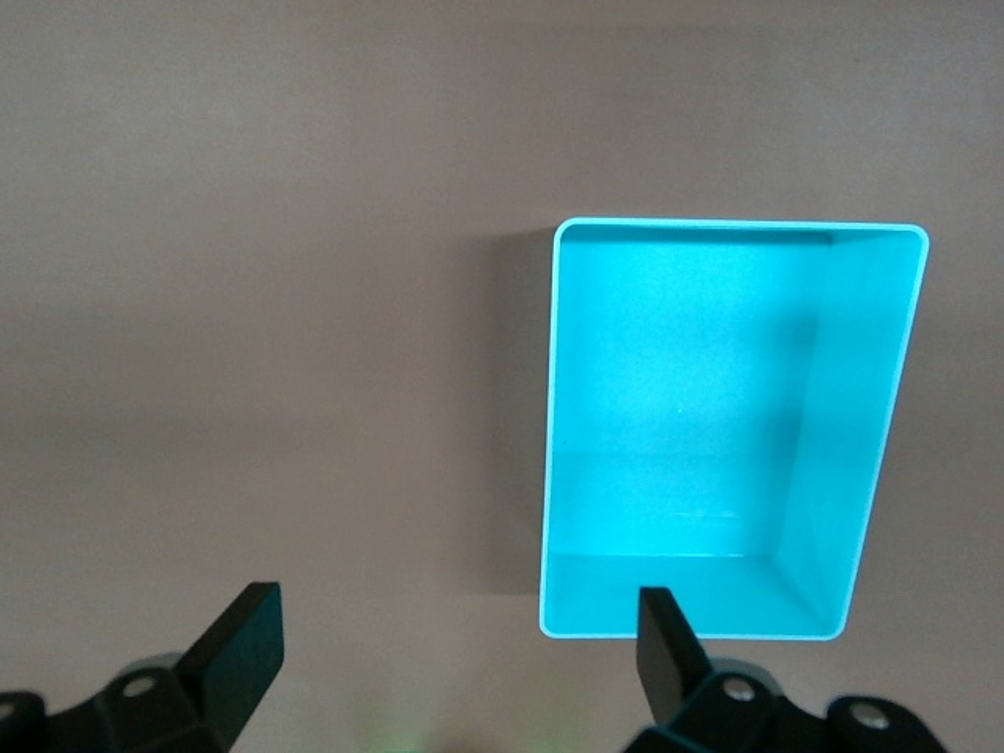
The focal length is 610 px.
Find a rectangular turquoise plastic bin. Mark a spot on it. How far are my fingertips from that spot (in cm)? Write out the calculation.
Where the fingertips would meet: pixel (465, 600), depth ≈ 16.4 cm
Rectangular turquoise plastic bin: pixel (727, 353), depth ≈ 50.5 cm
Ahead = object depth - fingertip depth = 50.5 - 16.4 = 34.1 cm
Right of the fingertips ≈ 19.5 cm
Down from the fingertips ≈ -8.1 cm
Straight-line distance = sqrt(ahead^2 + right^2 + down^2) = sqrt(34.1^2 + 19.5^2 + (-8.1)^2) = 40.1 cm
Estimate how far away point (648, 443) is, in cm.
52.8
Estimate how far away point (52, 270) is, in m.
0.488
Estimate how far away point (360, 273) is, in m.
0.488
